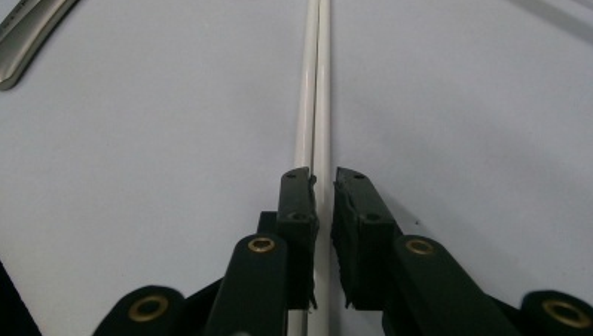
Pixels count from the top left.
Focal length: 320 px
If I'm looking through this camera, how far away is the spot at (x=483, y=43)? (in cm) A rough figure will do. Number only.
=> 14
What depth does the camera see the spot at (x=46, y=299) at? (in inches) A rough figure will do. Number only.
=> 5
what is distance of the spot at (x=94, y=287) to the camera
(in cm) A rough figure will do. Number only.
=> 12
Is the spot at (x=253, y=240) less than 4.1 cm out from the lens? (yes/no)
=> No.
